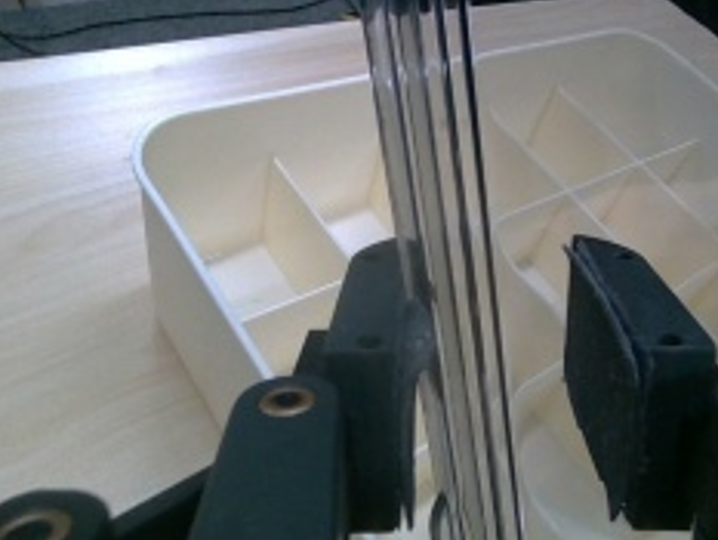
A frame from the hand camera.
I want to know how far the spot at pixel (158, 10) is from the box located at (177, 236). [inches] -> 56.0 in
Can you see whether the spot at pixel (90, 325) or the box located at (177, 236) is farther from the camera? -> the spot at pixel (90, 325)
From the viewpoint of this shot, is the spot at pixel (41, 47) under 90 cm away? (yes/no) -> no
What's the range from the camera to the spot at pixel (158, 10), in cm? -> 145.8 cm
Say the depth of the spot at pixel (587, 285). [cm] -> 9.1 cm
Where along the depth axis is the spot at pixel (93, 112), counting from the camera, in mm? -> 323 mm
